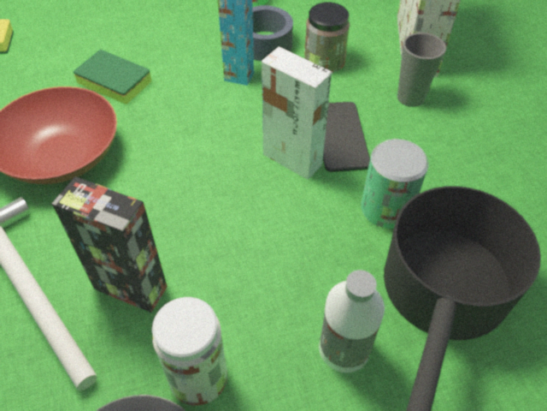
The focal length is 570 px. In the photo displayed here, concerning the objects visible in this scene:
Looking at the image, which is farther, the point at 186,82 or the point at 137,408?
the point at 186,82

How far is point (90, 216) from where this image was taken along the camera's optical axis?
1.904ft

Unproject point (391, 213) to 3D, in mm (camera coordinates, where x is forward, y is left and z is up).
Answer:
(762, -159, -11)

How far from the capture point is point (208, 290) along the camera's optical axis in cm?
73.2

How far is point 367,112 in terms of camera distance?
0.94 metres

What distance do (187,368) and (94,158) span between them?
37.4cm

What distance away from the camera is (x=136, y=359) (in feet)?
2.22

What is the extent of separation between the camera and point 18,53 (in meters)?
1.03

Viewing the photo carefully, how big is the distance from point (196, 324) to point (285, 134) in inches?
13.72

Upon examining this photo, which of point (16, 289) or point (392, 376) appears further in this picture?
point (16, 289)

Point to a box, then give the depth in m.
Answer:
[294, 111], 0.763 m

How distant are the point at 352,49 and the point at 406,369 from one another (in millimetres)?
609

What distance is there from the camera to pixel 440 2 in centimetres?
87.9

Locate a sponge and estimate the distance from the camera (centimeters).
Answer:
[113, 76], 94.9 centimeters

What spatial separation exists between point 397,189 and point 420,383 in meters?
0.26

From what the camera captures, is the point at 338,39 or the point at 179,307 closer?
the point at 179,307

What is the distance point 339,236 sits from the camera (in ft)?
2.58

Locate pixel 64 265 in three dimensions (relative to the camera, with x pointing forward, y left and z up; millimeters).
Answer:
(755, 279, -79)

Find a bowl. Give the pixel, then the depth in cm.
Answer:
[55,134], 89.7 cm

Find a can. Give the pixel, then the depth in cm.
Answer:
(392, 180), 71.1 cm

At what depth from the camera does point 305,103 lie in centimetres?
73.7
